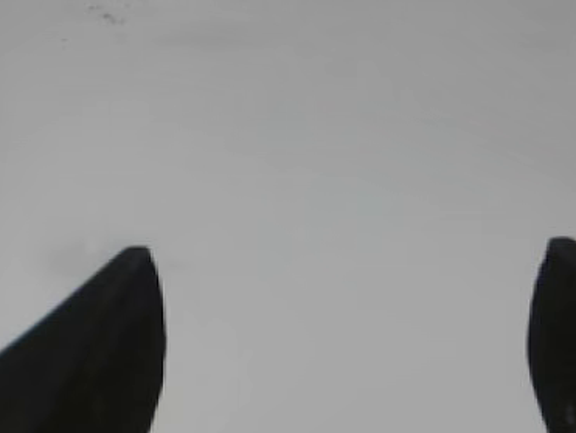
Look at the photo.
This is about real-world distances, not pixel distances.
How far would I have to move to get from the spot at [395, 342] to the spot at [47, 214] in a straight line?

Approx. 17.1cm.

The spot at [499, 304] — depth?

Approx. 34.7cm.

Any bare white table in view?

Yes.

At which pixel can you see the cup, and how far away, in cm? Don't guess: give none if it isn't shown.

none

